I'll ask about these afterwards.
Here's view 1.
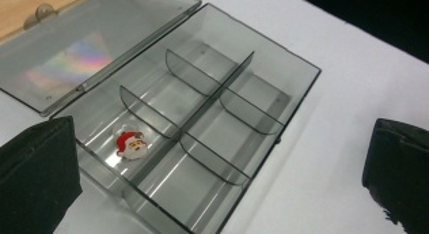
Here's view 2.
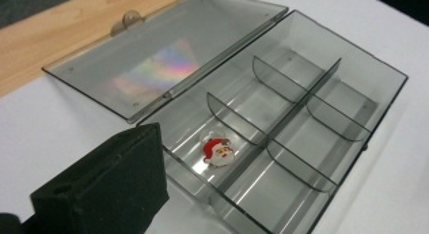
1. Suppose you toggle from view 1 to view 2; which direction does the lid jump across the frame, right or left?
right
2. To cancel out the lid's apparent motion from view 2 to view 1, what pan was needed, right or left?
left
